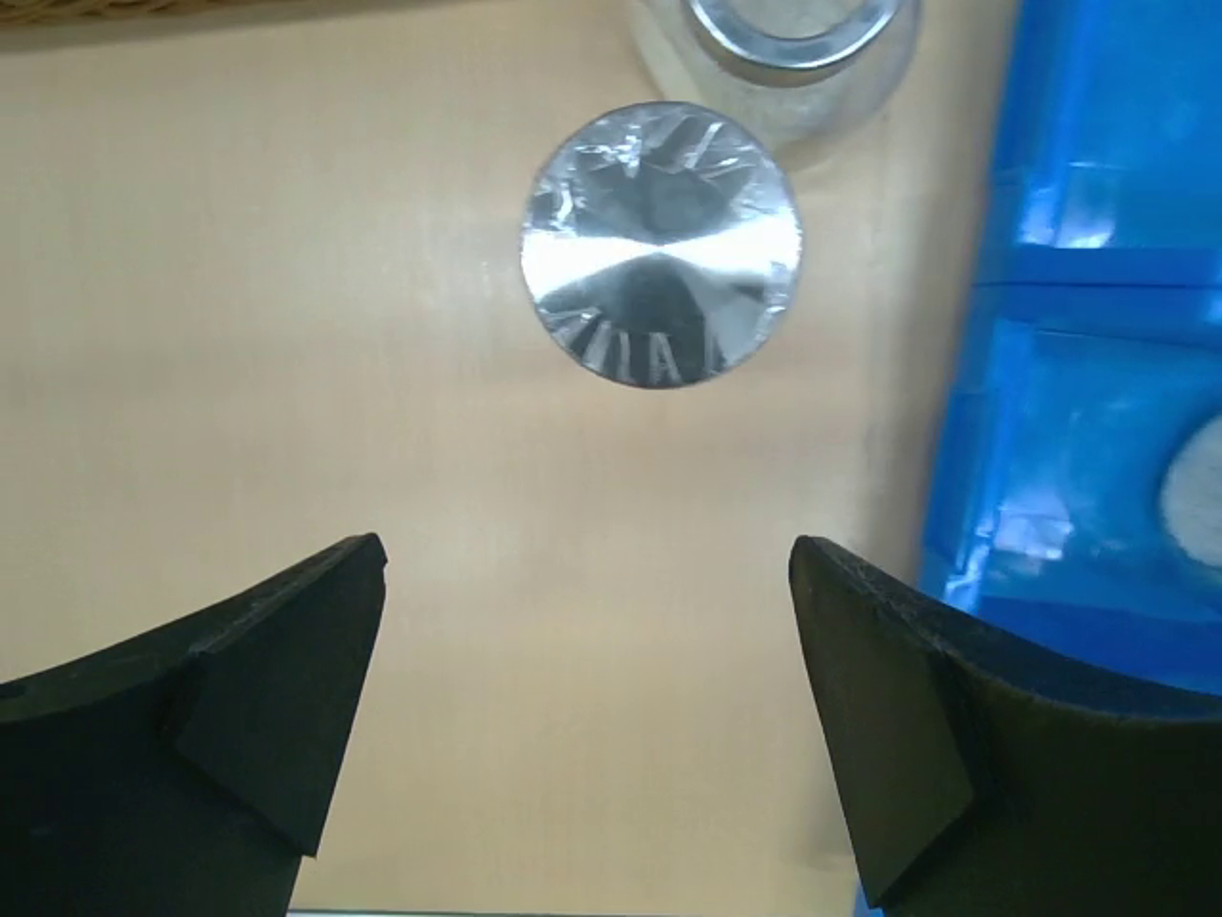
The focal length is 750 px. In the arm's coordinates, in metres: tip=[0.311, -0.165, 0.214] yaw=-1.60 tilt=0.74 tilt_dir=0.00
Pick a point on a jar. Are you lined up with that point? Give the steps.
Jar: pixel (799, 71)
Spot straight below the gripper: (618, 439)
Gap right in the picture ≈ 0.059 m
Gap up in the picture ≈ 0.122 m
Picture right, in the arm's axes = (cos(yaw), sin(yaw)) = (cos(-1.60), sin(-1.60)) = (-0.029, -1.000)
Picture up, in the arm's axes = (-sin(yaw), cos(yaw)) = (1.000, -0.029)
Move = gap right × picture right + gap up × picture up = 0.059 × (-0.029, -1.000) + 0.122 × (1.000, -0.029) = (0.120, -0.063) m
Target = tip + move = (0.311, -0.165) + (0.120, -0.063) = (0.431, -0.228) m
Distance to move = √(0.120² + (-0.063)²) = 0.136 m
Lined up (within 0.02 m)? 0.136 ≥ 0.02, so no
